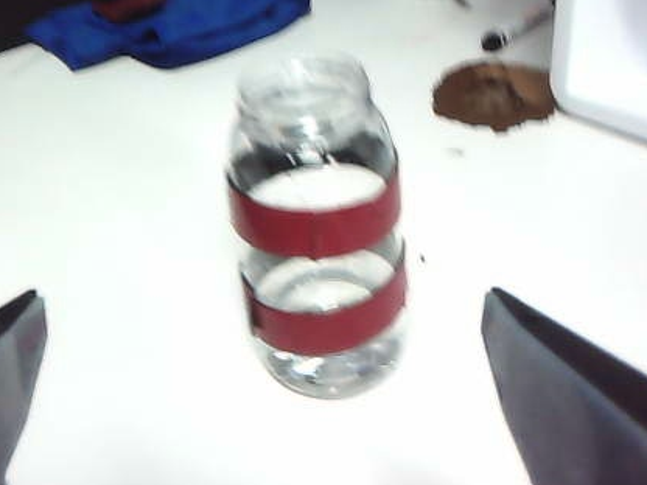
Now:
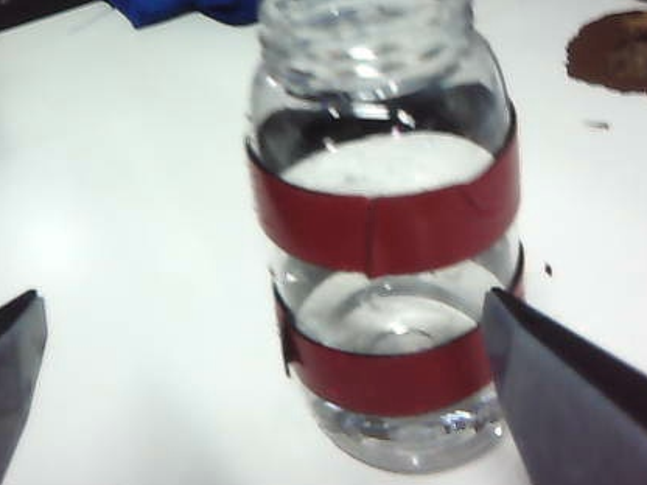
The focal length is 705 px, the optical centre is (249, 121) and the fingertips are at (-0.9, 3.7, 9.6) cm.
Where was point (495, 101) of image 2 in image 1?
[385, 145]
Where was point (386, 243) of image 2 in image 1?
[323, 241]
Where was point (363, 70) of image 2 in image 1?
[302, 127]
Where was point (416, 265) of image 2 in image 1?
[339, 254]
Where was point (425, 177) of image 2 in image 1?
[346, 197]
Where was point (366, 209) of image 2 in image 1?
[309, 218]
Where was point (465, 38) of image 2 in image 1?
[366, 105]
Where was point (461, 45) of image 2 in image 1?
[363, 110]
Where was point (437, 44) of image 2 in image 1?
[349, 110]
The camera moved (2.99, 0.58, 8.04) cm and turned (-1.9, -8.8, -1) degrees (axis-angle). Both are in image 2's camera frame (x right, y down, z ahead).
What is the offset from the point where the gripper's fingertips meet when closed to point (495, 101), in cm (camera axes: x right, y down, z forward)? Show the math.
In image 1: (385, 145)
Lens distortion: small
With the camera's turn undone = (385, 145) rotated by (1.9, 8.8, 1) degrees = (501, 126)
Shift in y = 126 - 101 = 25 px
Pixels from centre = 126 - 121 = 5 px
Depth = (focal length * move down - pixels from centre * move ahead) / shift = (705 * 0.58 - 5 * 8.04) / 25 = (408.9 - 40.2) / 25 = 368.7 / 25 = 14.7 cm
Right of the camera = (x - centre x) * depth / focal length = (495 - 249) * 14.7 / 705 = 5.1 cm
Down from the camera = (y - centre y) * depth / focal length = (101 - 121) * 14.7 / 705 = -0.4 cm
Offset = (right, down, depth) - fingertips = (5.1, -0.4, 14.7) - (-0.9, 3.7, 9.6) = (6.0, -4.1, 5.1) cm
Between the fingers? no
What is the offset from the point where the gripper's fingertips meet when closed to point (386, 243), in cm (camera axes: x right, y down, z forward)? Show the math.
In image 1: (323, 241)
Lens distortion: small
With the camera's turn undone = (323, 241) rotated by (1.9, 8.8, 1) degrees = (432, 222)
Shift in x = 432 - 386 = 46 px
Pixels from centre = 432 - 249 = 183 px
Depth = (focal length * move right - pixels from centre * move ahead) / shift = (705 * 2.99 - 183 * 8.04) / 46 = (2107.95 - 1471.32) / 46 = 636.63 / 46 = 13.8 cm
Right of the camera = (x - centre x) * depth / focal length = (386 - 249) * 13.8 / 705 = 2.7 cm
Down from the camera = (y - centre y) * depth / focal length = (243 - 121) * 13.8 / 705 = 2.4 cm
Offset = (right, down, depth) - fingertips = (2.7, 2.4, 13.8) - (-0.9, 3.7, 9.6) = (3.6, -1.3, 4.2) cm
Between the fingers? no
